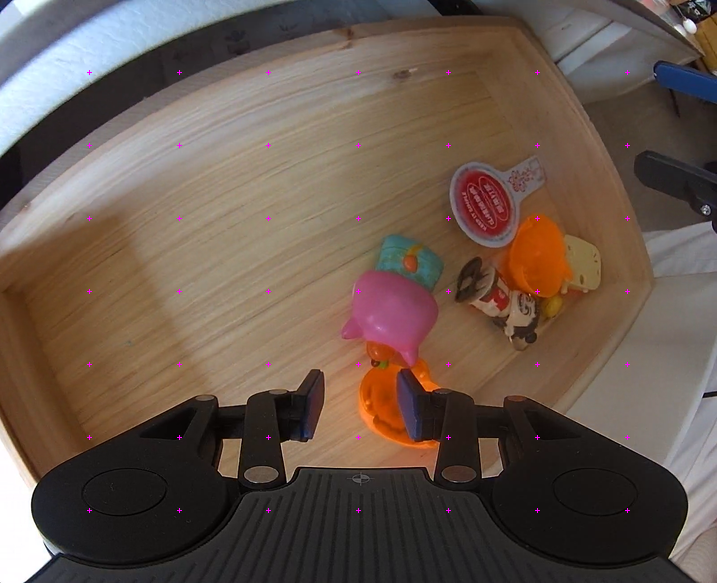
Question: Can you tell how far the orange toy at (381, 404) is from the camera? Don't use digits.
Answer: one hundred seventy millimetres

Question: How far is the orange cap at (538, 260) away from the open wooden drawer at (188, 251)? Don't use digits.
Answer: two hundred fifteen millimetres

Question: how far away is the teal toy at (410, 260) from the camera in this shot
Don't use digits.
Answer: one hundred eighty-two millimetres

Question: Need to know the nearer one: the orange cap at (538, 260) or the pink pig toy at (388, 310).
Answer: the pink pig toy

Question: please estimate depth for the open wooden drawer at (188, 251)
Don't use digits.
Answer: one hundred sixty-six millimetres

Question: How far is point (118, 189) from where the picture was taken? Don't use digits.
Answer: one hundred thirty-seven millimetres

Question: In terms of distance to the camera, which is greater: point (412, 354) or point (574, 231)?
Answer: point (574, 231)

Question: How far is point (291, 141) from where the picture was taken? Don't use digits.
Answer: one hundred seventy-six millimetres

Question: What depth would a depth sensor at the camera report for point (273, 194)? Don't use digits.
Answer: one hundred seventy-six millimetres

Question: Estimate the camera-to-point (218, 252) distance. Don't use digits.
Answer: one hundred seventy millimetres

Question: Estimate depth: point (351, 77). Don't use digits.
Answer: one hundred sixty-four millimetres

